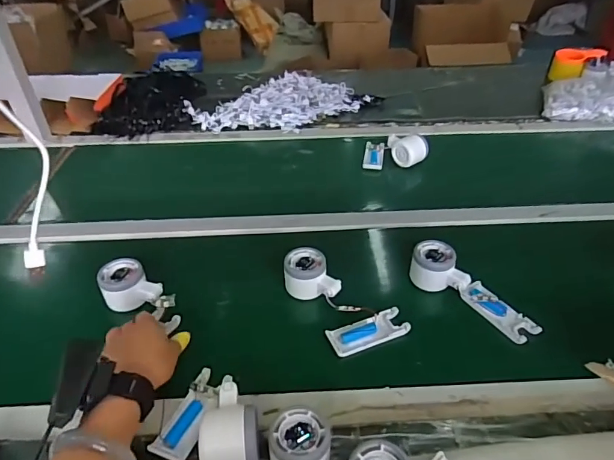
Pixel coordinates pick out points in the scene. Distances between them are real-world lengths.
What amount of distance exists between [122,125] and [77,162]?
194mm

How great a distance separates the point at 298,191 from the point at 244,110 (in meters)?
0.298

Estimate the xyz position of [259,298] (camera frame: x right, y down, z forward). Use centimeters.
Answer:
(-6.8, 9.8, 62.8)

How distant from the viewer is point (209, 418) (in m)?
0.421

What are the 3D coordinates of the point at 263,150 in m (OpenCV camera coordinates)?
(-0.097, -0.179, 0.985)

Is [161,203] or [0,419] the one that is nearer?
[0,419]

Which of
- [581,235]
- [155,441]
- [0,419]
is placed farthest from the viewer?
[581,235]

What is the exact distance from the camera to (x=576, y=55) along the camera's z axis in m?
1.218

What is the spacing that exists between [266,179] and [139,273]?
1.240 feet

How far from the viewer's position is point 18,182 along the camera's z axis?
42.34 inches

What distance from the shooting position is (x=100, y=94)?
1.066m

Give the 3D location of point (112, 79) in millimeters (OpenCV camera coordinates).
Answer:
(-509, -392, 1145)

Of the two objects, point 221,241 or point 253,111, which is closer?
point 221,241

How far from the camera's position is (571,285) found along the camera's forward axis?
0.731 meters

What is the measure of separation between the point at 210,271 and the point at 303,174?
1.197 feet

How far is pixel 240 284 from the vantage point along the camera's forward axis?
0.623 m

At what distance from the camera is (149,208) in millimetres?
844

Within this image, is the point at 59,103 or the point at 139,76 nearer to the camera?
the point at 59,103

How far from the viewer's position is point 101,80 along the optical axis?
114.3 centimetres

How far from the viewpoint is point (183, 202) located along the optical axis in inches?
34.07

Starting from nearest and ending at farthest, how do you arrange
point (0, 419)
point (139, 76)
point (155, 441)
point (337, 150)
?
point (155, 441) → point (0, 419) → point (337, 150) → point (139, 76)

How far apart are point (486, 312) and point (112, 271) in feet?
1.679

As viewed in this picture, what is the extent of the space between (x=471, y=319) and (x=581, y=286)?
24.6cm
